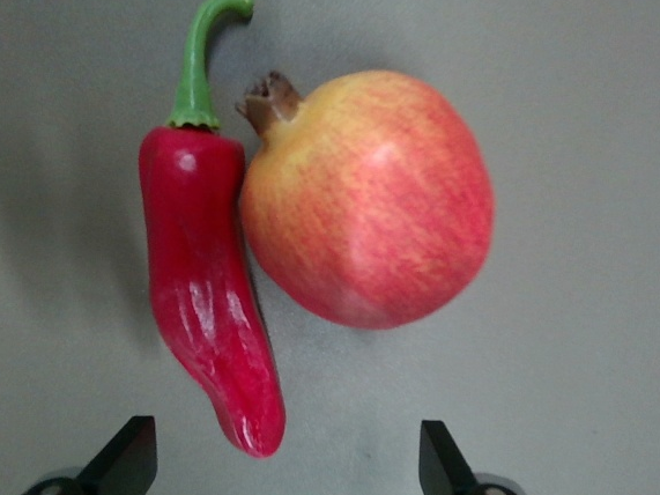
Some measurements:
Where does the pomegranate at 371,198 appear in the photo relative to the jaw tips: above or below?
above

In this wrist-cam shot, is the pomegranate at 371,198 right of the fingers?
yes

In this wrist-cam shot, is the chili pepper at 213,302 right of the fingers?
no

